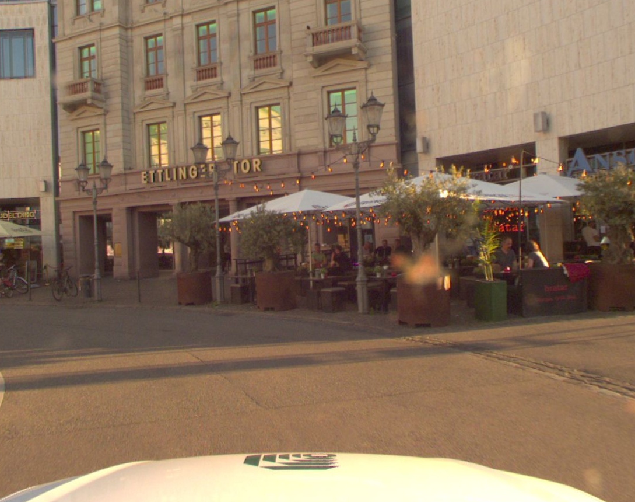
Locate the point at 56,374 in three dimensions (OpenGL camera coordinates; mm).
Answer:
(-3202, -1476, -6709)

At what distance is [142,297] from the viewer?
56.4 feet

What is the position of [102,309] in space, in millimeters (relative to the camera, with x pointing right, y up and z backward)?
(-5990, -1570, -15275)

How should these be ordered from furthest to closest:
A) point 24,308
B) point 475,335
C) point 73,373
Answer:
1. point 24,308
2. point 475,335
3. point 73,373

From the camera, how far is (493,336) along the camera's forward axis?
8.84m

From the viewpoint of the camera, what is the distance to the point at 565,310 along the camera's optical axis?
1089cm

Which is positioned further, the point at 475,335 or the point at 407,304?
the point at 407,304

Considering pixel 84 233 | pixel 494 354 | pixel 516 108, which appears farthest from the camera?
pixel 84 233

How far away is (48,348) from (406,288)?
613 centimetres

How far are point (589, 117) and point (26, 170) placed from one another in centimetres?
2487

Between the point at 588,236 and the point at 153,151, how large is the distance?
1881cm

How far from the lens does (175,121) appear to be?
25256 millimetres

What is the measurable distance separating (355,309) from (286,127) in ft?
40.9

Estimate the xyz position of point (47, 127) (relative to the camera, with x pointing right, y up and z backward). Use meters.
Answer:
(-13.69, 6.12, -27.51)

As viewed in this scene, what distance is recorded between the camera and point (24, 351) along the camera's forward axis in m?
8.41

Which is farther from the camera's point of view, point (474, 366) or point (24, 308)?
point (24, 308)

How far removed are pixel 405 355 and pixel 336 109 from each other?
658cm

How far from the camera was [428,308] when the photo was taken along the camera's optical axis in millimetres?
10200

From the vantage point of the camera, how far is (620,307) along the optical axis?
11034 mm

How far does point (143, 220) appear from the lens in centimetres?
2617

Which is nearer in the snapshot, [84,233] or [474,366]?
[474,366]

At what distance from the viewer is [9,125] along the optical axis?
27.5 m

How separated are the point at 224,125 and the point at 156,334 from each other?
52.7ft
